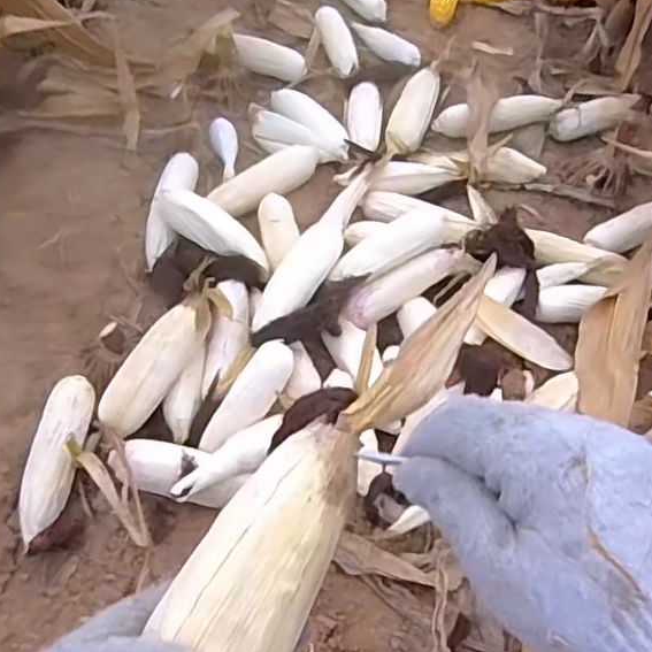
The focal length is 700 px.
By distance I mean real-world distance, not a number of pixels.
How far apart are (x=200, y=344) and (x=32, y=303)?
24.1 centimetres

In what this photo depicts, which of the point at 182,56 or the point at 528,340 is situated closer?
the point at 528,340

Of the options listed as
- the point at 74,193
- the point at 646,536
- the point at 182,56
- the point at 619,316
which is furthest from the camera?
the point at 182,56

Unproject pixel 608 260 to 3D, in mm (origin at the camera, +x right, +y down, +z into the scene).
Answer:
(417, -96, 1032)

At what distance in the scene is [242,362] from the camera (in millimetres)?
890

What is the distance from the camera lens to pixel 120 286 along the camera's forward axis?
99.4cm

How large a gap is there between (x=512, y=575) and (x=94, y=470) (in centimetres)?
60.6

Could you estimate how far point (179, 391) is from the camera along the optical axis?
2.942ft

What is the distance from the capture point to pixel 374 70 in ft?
4.25

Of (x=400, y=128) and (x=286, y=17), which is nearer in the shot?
(x=400, y=128)

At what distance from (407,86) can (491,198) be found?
25.8 centimetres

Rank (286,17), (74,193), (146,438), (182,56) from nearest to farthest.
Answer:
(146,438) < (74,193) < (182,56) < (286,17)

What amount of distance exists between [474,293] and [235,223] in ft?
2.33

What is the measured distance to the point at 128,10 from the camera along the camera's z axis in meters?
1.29

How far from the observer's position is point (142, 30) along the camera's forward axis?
127.6 cm

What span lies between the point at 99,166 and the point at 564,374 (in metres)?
0.75

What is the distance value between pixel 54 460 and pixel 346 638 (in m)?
0.39

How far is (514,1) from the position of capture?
1400mm

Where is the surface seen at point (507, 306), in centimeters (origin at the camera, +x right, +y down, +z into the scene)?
(25.3, -2.7, 97.3)

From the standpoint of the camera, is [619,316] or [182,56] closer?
[619,316]

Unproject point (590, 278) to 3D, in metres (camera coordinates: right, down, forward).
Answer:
(0.385, -0.068, 1.019)

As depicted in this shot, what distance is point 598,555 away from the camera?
0.24 m

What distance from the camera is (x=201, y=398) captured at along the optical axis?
2.951 feet
